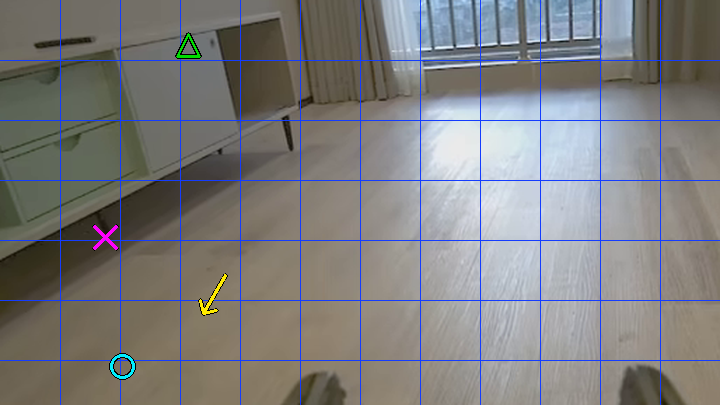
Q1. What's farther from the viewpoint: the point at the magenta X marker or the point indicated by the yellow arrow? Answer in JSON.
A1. {"value": "point at the magenta X marker"}

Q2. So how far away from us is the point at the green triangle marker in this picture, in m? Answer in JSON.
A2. {"value_m": 2.11}

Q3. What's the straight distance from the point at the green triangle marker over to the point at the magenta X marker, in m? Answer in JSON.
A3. {"value_m": 0.58}

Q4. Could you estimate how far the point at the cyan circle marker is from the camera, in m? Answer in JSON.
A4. {"value_m": 1.32}

